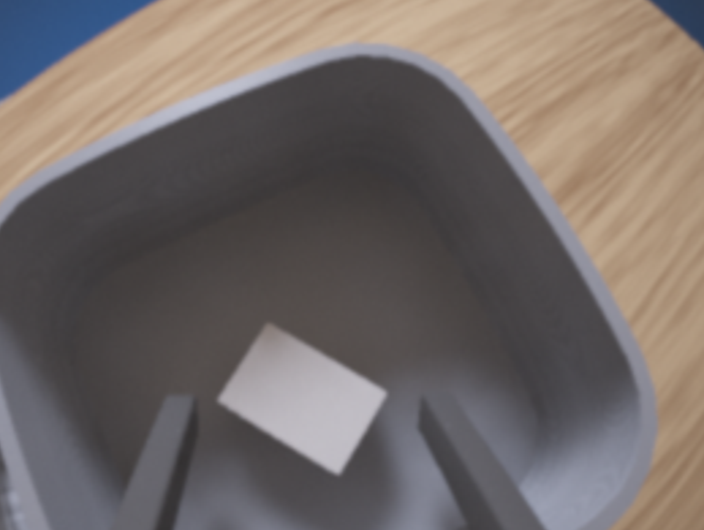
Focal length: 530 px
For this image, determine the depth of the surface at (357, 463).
0.153m.
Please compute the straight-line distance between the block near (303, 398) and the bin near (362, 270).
0.054m.
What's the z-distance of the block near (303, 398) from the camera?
0.139m.
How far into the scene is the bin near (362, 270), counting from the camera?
0.177m.
